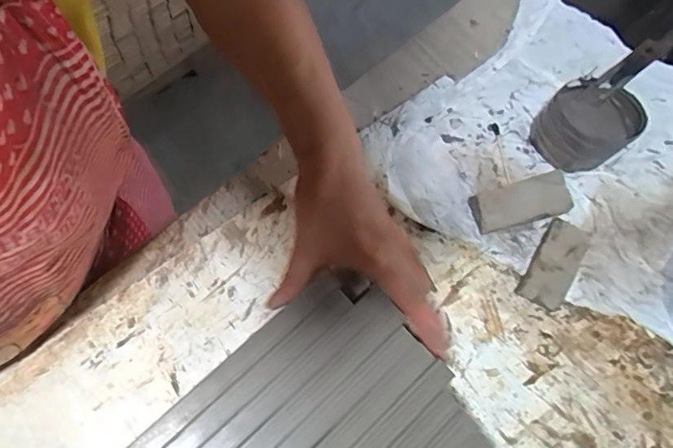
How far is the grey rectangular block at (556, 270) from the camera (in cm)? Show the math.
Edge pixels: (575, 225), (534, 303)
Real span ≈ 6.7 cm
Span in pixels = √((575 − 534)² + (303 − 225)²) = 88 px
Focal length ≈ 490 px
Distance = focal length × real span ÷ span in pixels = 490 × 6.7 ÷ 88 = 37.3 cm
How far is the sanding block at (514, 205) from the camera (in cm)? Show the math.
Edge pixels: (473, 217), (568, 189)
Real span ≈ 7.8 cm
Span in pixels = √((568 − 473)² + (217 − 189)²) = 99 px
Distance = focal length × real span ÷ span in pixels = 490 × 7.8 ÷ 99 = 38.6 cm
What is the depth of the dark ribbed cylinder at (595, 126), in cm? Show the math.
Edge pixels: (545, 160), (630, 92)
Real span ≈ 8.8 cm
Span in pixels = √((630 − 545)² + (160 − 92)²) = 109 px
Distance = focal length × real span ÷ span in pixels = 490 × 8.8 ÷ 109 = 39.6 cm
